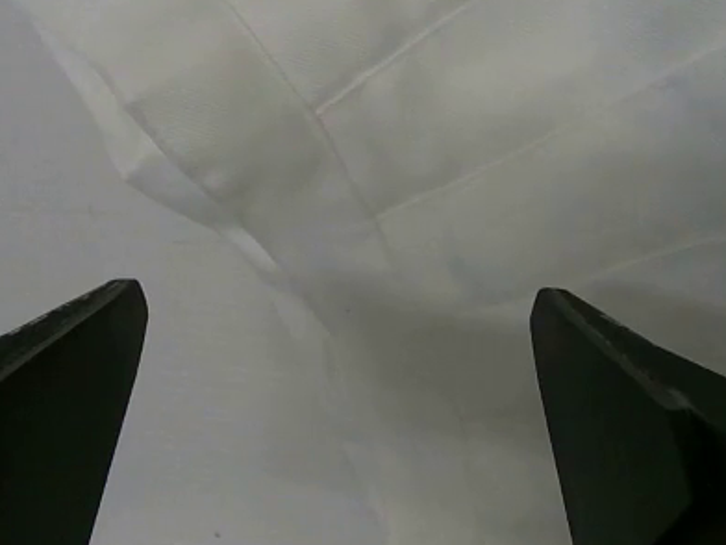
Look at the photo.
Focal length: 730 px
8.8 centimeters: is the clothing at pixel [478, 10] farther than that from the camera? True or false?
true
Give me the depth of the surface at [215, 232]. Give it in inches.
Roughly 9 inches.
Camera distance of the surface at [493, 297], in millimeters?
Looks like 204 millimeters.
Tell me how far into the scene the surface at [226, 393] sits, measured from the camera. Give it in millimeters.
The surface at [226, 393] sits about 248 millimeters away.
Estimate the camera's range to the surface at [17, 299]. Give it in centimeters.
Around 27 centimeters.
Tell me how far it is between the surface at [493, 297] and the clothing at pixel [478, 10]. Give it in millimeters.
It's about 77 millimeters.
